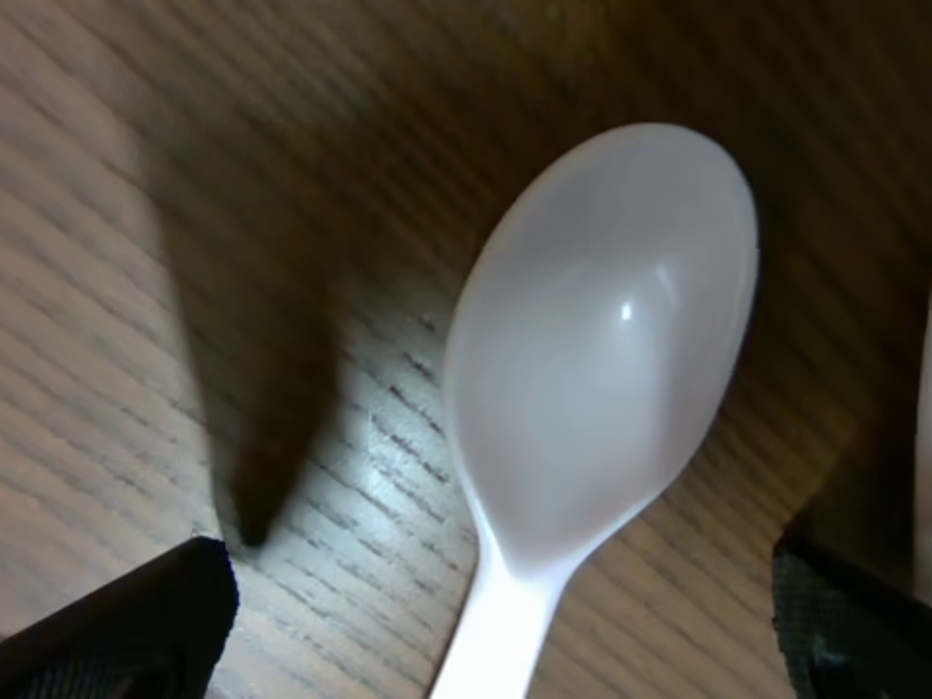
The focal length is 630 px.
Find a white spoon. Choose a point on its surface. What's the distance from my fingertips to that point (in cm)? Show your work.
Where the fingertips would meet: at (491, 573), depth ≈ 9.5 cm
White spoon: at (600, 332), depth ≈ 7.6 cm
Ahead = object depth − fingertip depth = 7.6 − 9.5 = -1.9 cm
Right of the fingertips ≈ 1.3 cm
Down from the fingertips ≈ -3.6 cm
Total distance = √(ahead² + right² + down²) = √((-1.9)² + 1.3² + (-3.6)²) = 4.3 cm
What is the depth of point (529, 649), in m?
0.104
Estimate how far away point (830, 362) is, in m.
0.081
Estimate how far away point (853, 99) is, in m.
0.067
